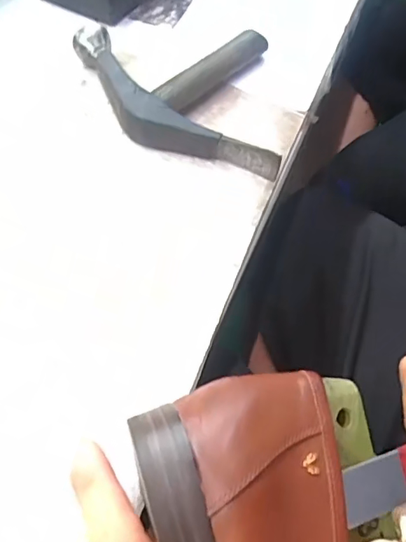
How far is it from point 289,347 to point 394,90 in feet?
1.91

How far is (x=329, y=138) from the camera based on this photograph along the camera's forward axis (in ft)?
3.07

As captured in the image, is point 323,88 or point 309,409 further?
point 323,88

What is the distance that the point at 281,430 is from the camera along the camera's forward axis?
0.20m

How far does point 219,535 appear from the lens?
7.20 inches

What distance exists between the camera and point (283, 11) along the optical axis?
53.1cm

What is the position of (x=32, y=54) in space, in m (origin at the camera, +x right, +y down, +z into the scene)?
(-0.145, -0.185, 0.424)

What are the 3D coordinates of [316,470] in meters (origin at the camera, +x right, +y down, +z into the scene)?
(0.045, 0.079, 0.200)

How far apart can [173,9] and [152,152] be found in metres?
0.16

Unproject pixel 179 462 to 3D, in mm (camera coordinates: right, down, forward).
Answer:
(-8, 70, 187)

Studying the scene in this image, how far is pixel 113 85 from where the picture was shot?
1.068ft

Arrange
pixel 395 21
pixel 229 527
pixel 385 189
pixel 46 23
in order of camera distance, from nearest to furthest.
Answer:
pixel 229 527 < pixel 46 23 < pixel 385 189 < pixel 395 21

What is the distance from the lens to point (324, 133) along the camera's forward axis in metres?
0.92

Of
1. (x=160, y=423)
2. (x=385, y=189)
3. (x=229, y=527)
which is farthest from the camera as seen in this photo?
(x=385, y=189)

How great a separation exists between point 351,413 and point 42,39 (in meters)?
0.38

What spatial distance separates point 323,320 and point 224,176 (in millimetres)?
226

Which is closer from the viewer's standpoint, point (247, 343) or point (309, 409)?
point (309, 409)

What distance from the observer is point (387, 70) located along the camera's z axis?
0.81 metres

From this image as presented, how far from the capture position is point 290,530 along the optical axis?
192 mm

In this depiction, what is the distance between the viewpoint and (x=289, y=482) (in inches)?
7.57

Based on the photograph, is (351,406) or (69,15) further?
(69,15)

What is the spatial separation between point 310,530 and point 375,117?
0.86 metres

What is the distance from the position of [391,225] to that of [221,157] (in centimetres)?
25.5
